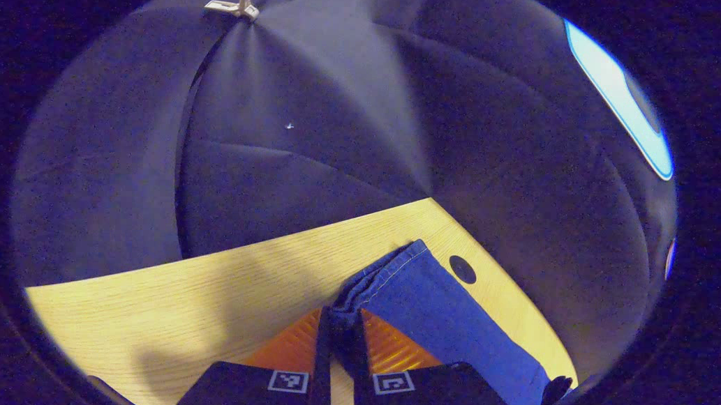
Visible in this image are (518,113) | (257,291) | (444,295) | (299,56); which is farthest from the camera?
(299,56)

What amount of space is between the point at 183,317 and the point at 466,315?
22.8cm

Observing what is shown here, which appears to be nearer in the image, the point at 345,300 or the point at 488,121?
the point at 345,300

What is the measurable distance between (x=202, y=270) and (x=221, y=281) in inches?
0.63

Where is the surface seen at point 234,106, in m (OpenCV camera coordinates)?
(-0.209, -0.193, 0.305)

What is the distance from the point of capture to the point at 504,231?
1.019ft

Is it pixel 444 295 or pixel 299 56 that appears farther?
pixel 299 56

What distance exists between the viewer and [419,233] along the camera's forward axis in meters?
0.279

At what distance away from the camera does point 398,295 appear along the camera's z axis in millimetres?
163

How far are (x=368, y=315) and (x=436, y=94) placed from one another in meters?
0.340

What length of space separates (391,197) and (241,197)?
11.06 inches

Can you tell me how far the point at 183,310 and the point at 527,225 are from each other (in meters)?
0.413

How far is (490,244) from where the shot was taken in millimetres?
339

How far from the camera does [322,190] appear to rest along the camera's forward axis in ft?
1.270

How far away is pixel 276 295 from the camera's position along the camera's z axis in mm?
124

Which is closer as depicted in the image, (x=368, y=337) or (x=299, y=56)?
(x=368, y=337)

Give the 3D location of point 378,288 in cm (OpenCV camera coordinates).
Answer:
(1.5, 7.5, 16.0)

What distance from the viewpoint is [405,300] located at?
0.529ft

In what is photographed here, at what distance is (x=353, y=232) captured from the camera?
8.48 inches

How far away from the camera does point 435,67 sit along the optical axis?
27.1 cm

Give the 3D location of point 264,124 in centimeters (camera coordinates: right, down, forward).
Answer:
(-15.7, -15.2, 32.8)

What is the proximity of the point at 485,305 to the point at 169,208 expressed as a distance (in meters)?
0.595

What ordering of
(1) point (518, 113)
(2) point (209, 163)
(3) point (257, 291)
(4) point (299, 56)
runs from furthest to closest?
(2) point (209, 163) → (4) point (299, 56) → (1) point (518, 113) → (3) point (257, 291)
